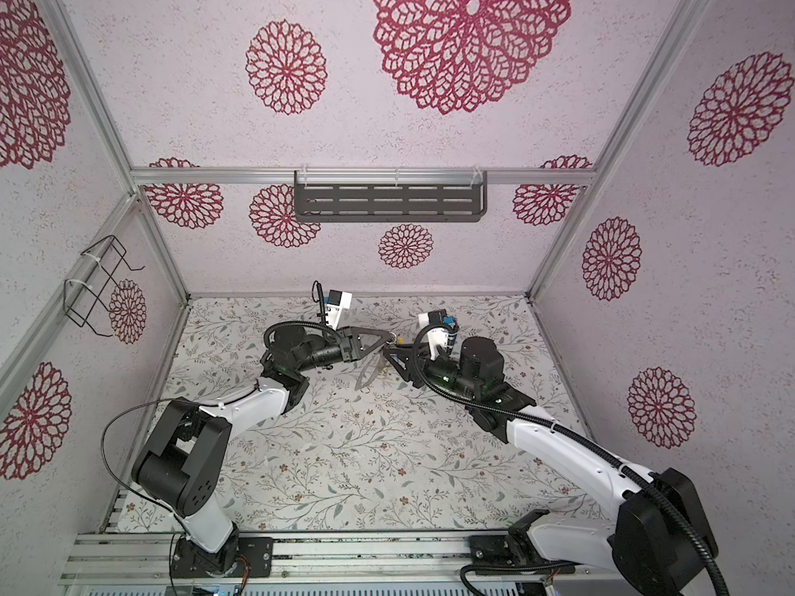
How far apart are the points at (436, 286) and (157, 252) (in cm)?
89.9
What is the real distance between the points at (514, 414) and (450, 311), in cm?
67.1
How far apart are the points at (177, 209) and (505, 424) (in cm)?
98.0
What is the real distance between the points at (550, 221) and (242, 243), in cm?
91.7
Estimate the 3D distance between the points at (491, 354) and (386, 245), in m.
0.634
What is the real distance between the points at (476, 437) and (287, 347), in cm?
57.0
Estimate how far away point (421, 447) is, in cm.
90.9
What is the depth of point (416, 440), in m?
0.919
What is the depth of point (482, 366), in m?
0.604
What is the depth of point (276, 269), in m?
1.205
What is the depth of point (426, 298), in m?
1.238
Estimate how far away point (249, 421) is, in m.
0.572
